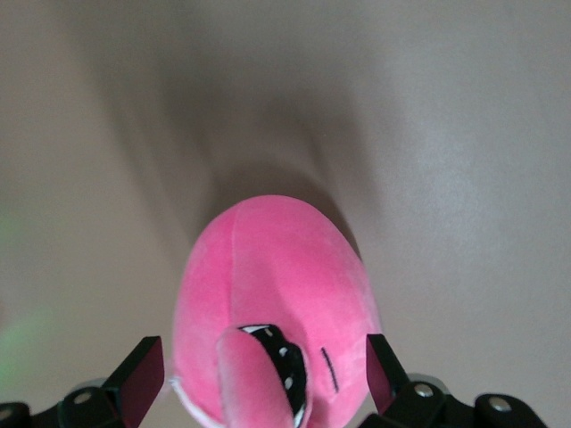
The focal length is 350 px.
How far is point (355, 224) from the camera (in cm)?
30.1
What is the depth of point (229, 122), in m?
0.306
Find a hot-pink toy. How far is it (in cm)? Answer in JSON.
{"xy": [277, 314], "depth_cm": 18.4}
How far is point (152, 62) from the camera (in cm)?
31.0
